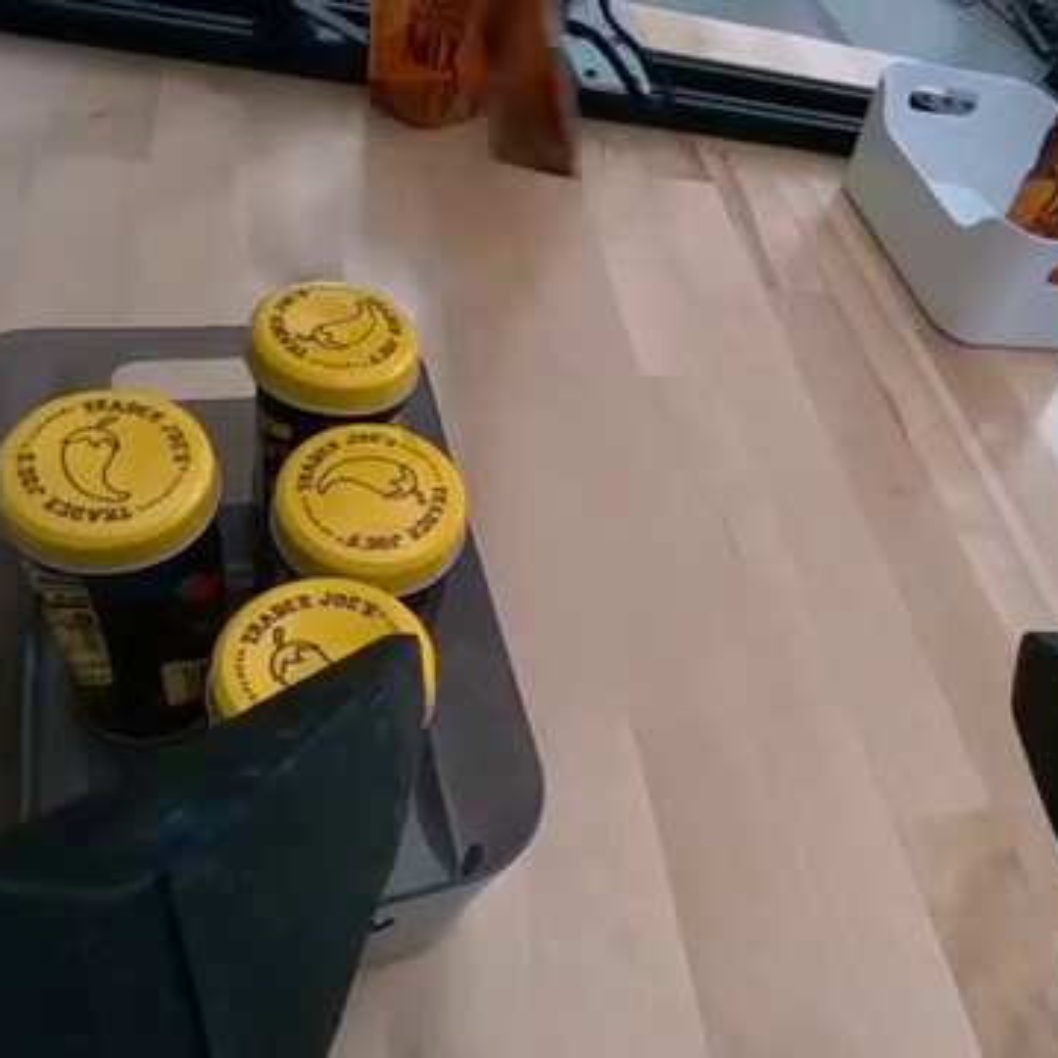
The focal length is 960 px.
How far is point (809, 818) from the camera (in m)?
0.35
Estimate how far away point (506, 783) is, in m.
0.24
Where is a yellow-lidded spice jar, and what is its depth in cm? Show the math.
Position in the image: (330, 333)
Opposite edges: (256, 391), (418, 377)
Span in the image = sqrt((418 - 256)**2 + (391 - 377)**2) = 163 px
Real span ~ 4.7 cm
Distance from the camera = focal length * real span / span in the image = 960 * 4.7 / 163 = 27.7 cm
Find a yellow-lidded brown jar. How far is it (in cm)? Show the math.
Position in the image: (104, 459)
Opposite edges: (39, 597), (213, 526)
Span in the image = sqrt((213 - 39)**2 + (597 - 526)**2) = 188 px
Real span ~ 4.6 cm
Distance from the camera = focal length * real span / span in the image = 960 * 4.6 / 188 = 23.5 cm
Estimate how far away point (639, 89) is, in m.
0.64
